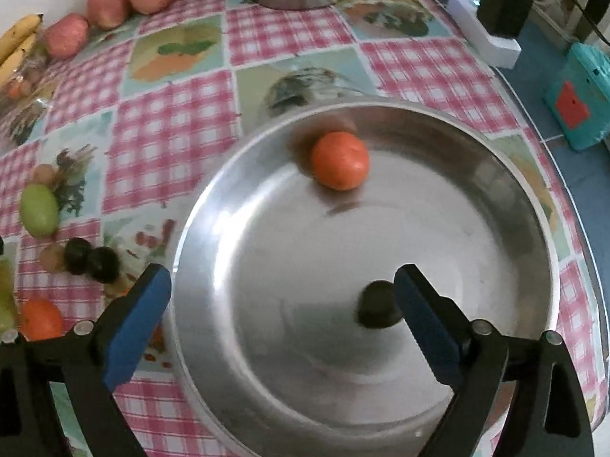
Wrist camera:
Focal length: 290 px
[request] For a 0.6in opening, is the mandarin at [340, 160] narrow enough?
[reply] no
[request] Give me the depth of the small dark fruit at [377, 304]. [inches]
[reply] about 5.3in
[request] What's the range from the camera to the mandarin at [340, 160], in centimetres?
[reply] about 16.6cm
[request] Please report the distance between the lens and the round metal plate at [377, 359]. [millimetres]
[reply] about 140mm
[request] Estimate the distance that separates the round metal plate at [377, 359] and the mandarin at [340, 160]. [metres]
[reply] about 0.120m
